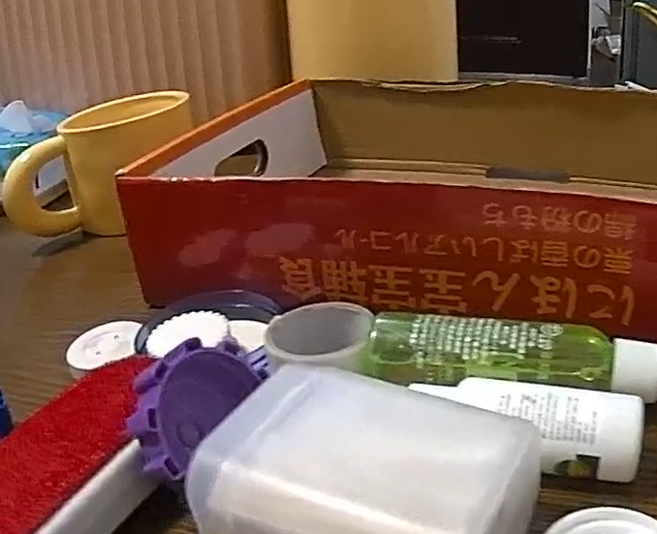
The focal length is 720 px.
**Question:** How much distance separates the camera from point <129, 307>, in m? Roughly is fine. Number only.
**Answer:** 0.37

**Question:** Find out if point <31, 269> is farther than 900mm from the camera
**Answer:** no

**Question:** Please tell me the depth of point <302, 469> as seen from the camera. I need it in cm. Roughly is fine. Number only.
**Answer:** 18

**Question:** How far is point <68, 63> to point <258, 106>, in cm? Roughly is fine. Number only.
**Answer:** 27

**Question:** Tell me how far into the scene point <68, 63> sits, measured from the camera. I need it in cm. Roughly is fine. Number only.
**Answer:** 62

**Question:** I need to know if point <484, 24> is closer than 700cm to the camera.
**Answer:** yes

